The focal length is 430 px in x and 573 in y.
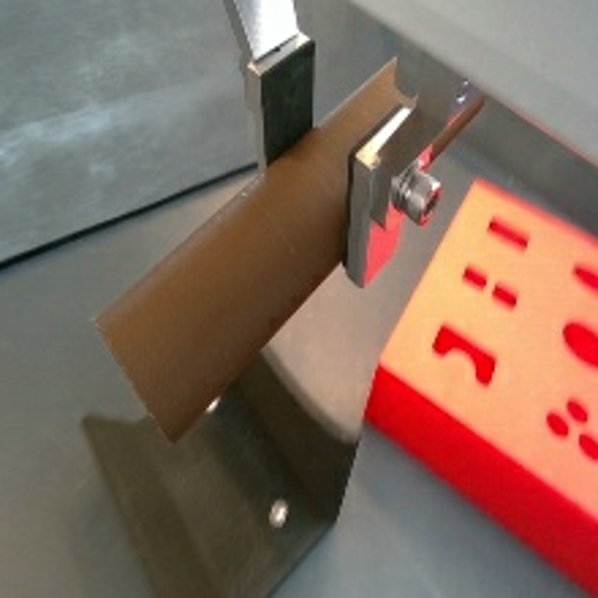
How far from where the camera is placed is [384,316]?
375mm

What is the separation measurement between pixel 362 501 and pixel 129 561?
145 mm

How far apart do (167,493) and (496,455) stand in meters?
0.201

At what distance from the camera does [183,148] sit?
1.432ft

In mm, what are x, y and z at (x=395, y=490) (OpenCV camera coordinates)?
(65, 97, 286)

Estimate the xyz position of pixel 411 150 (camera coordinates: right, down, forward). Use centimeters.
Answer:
(3.2, -3.1, 11.8)

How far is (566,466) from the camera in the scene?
0.826ft

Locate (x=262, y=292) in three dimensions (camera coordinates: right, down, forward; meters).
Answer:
(-0.011, -0.002, 0.125)

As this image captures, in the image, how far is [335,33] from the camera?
559mm

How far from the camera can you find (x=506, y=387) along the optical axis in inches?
11.05

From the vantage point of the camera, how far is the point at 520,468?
250mm

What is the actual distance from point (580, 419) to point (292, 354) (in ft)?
0.671

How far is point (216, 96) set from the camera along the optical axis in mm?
460

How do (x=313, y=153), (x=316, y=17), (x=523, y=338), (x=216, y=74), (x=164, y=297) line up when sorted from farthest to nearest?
(x=316, y=17)
(x=216, y=74)
(x=523, y=338)
(x=313, y=153)
(x=164, y=297)

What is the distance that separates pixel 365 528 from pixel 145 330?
205 millimetres

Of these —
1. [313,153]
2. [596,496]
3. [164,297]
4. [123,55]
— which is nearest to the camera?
[164,297]

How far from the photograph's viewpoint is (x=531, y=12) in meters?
0.060

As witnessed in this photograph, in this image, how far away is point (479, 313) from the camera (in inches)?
12.48

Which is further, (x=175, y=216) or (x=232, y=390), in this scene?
(x=175, y=216)

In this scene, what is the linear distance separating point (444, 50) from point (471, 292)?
0.283 m

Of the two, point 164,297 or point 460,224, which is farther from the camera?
point 460,224

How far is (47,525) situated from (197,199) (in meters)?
0.263

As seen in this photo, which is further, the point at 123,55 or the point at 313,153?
the point at 123,55
